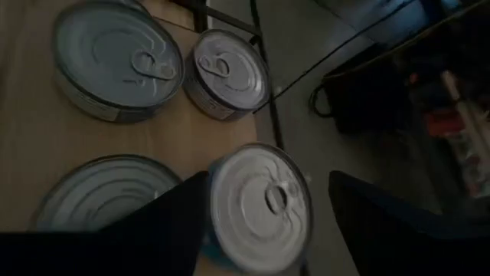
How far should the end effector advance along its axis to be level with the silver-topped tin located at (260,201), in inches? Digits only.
1.8
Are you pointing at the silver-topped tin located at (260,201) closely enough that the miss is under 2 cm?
No.
